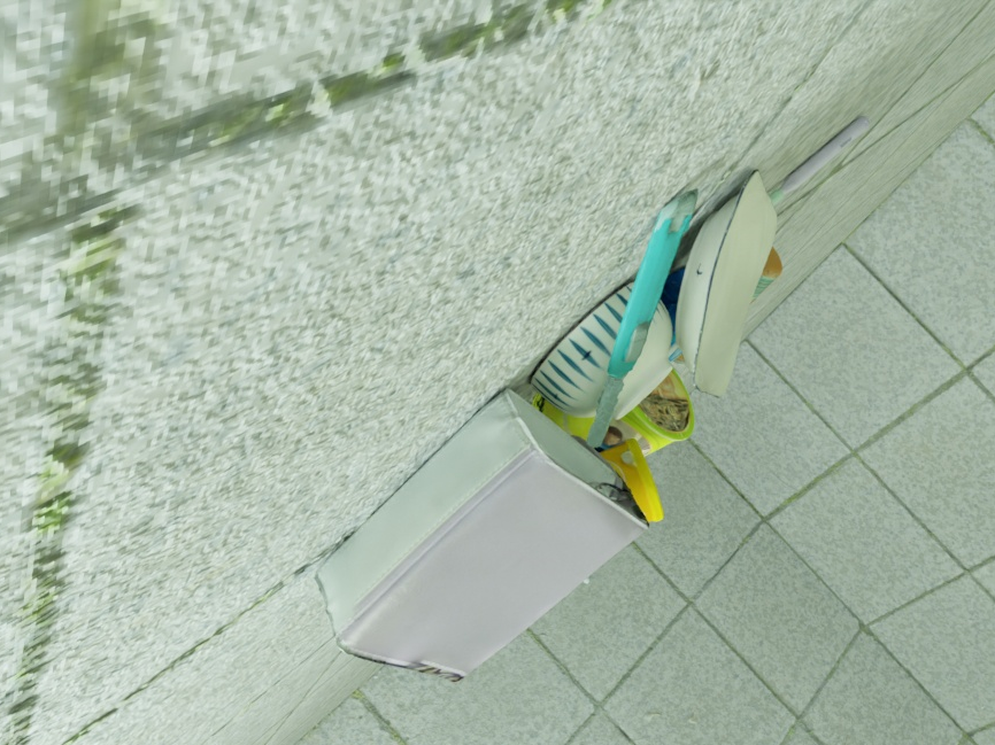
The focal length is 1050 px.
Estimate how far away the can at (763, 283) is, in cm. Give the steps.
Edges: (781, 258), (679, 361)
Physical span parallel to the image plane ≈ 14.3 cm
Span in the image = √((781 − 679)² + (361 − 258)²) = 145 px
Distance = focal length × physical span ÷ span in the image = 1050 × 14.3 ÷ 145 = 103.6 cm
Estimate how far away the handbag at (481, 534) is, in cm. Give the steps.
Edges: (352, 655), (589, 447)
Physical span parallel to the image plane ≈ 22.6 cm
Span in the image = √((589 − 352)² + (655 − 447)²) = 315 px
Distance = focal length × physical span ÷ span in the image = 1050 × 22.6 ÷ 315 = 75.3 cm
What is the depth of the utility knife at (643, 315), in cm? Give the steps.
Edges: (684, 193), (589, 446)
Physical span parallel to the image plane ≈ 18.0 cm
Span in the image = √((684 − 589)² + (446 − 193)²) = 270 px
Distance = focal length × physical span ÷ span in the image = 1050 × 18.0 ÷ 270 = 70.0 cm
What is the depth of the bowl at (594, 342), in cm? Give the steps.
Edges: (559, 411), (664, 306)
Physical span parallel to the image plane ≈ 11.1 cm
Span in the image = √((664 − 559)² + (411 − 306)²) = 148 px
Distance = focal length × physical span ÷ span in the image = 1050 × 11.1 ÷ 148 = 78.8 cm
